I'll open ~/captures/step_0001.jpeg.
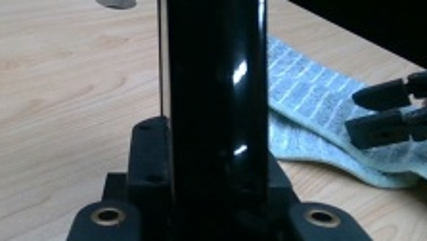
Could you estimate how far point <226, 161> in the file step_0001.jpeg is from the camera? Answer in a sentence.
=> From the lens, point <226, 161> in the file step_0001.jpeg is about 6.9 cm away.
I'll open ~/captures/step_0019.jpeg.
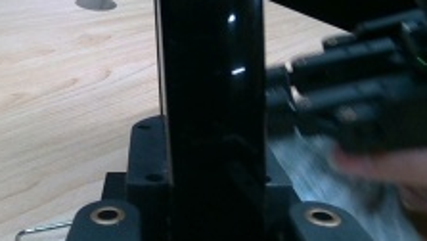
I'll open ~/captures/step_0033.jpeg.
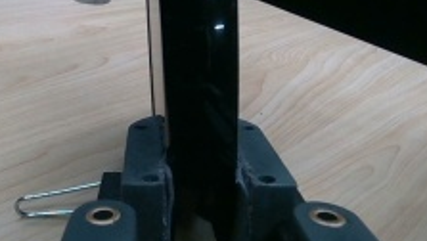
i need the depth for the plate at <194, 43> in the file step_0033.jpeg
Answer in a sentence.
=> From the lens, the plate at <194, 43> in the file step_0033.jpeg is about 7.7 cm away.
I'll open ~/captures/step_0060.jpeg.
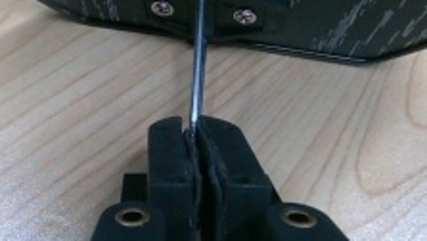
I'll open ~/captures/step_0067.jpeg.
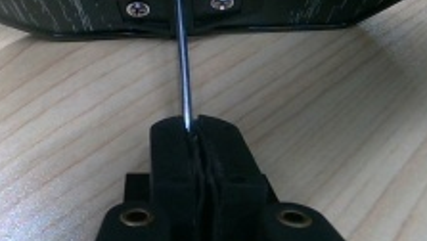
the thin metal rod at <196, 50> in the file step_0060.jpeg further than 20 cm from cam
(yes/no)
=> no
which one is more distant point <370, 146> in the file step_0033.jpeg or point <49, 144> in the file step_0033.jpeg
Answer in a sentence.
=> Looking at point <370, 146> in the file step_0033.jpeg and point <49, 144> in the file step_0033.jpeg, the one further back is point <370, 146> in the file step_0033.jpeg.
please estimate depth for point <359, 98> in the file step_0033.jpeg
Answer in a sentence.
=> Point <359, 98> in the file step_0033.jpeg is at a depth of 41.7 cm.
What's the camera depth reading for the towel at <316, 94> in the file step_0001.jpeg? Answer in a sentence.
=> The z-distance from the camera to the towel at <316, 94> in the file step_0001.jpeg is 36.6 cm.
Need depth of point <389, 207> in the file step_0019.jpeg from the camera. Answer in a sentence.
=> Measured from the camera, point <389, 207> in the file step_0019.jpeg is 26.7 cm away.
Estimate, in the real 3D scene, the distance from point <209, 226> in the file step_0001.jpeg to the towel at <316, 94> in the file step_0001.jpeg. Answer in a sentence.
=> The Euclidean distance from point <209, 226> in the file step_0001.jpeg to the towel at <316, 94> in the file step_0001.jpeg measures 31.1 cm.
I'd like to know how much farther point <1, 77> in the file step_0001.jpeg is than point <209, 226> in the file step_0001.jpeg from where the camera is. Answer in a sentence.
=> Relative to point <209, 226> in the file step_0001.jpeg, point <1, 77> in the file step_0001.jpeg is further back by 24.9 cm.
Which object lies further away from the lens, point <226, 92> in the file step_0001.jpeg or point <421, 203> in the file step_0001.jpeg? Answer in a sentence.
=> Looking at point <226, 92> in the file step_0001.jpeg and point <421, 203> in the file step_0001.jpeg, the one further back is point <421, 203> in the file step_0001.jpeg.
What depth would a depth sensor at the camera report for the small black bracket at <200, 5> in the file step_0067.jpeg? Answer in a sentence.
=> Judging by eye, the small black bracket at <200, 5> in the file step_0067.jpeg is 9.9 cm from the camera.
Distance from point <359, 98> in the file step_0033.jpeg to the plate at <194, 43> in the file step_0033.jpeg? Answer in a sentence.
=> In the real scene, the plate at <194, 43> in the file step_0033.jpeg and point <359, 98> in the file step_0033.jpeg are separated by 36.7 cm, point to point.
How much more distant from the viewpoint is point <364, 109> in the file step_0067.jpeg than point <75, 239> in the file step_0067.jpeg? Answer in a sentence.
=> The extra depth of point <364, 109> in the file step_0067.jpeg over point <75, 239> in the file step_0067.jpeg is 2.5 cm.
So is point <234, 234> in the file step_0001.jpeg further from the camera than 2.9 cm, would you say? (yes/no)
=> yes
